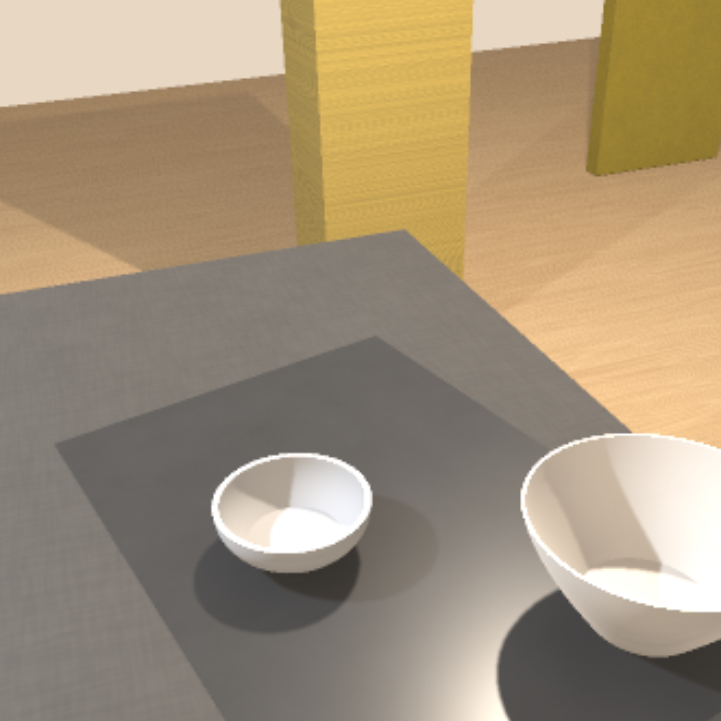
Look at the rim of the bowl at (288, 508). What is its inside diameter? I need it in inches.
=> 3.2
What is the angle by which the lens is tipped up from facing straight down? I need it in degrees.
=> 61
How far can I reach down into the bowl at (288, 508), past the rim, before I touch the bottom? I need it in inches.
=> 1.0
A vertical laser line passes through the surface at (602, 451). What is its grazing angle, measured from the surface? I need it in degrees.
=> 19
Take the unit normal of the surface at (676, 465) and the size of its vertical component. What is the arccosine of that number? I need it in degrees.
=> 67
